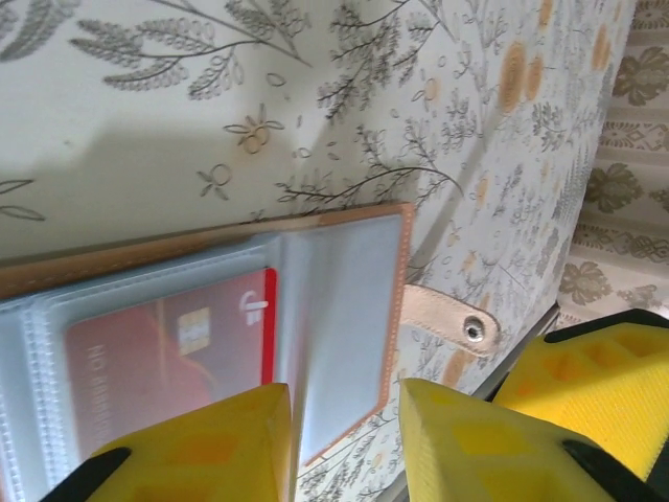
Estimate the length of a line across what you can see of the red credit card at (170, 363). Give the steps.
True size ≈ 5.3 cm
Edges: (71, 392), (274, 333)
Size in pixels = √((274 − 71)² + (392 − 333)²) = 211 px
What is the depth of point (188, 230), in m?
0.104
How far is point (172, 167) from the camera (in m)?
0.096
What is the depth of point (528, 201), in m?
0.334
